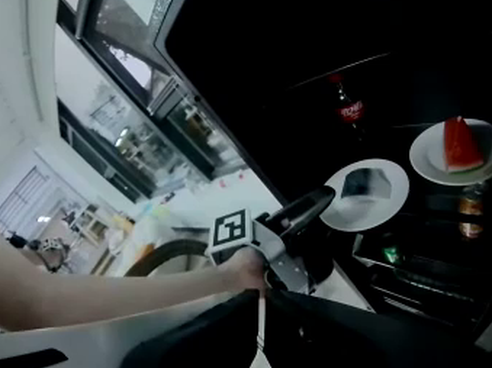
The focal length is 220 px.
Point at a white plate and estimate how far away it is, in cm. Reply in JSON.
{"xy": [367, 194], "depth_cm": 30.9}
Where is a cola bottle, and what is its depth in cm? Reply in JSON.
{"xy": [346, 105], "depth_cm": 37.6}
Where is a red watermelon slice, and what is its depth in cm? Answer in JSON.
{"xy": [456, 151], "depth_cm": 23.5}
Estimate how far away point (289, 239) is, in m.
0.28
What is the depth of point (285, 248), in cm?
26.5
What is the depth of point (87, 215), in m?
3.48
